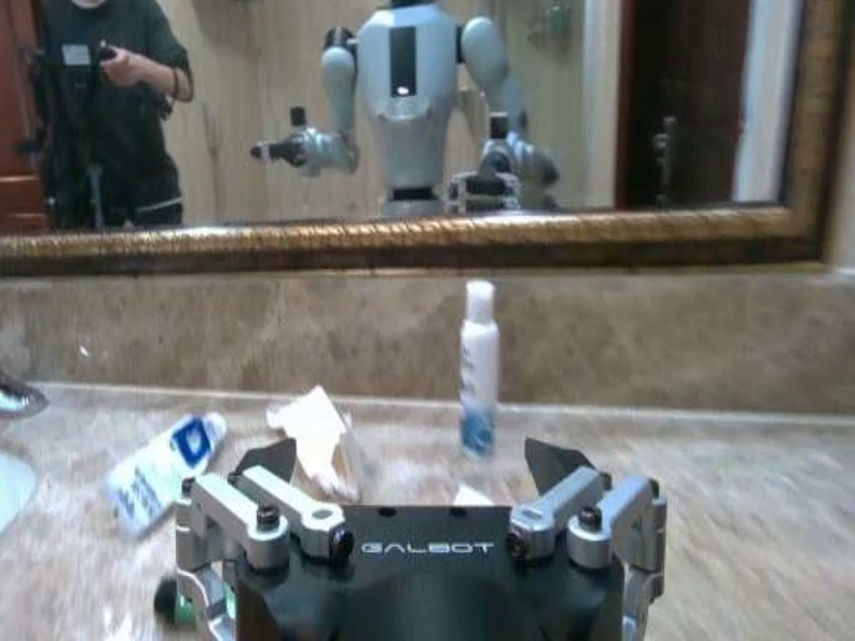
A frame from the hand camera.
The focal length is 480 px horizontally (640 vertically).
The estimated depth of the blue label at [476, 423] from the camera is 19.6 in.
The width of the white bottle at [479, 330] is 1.5 in.
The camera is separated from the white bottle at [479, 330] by 19.0 in.
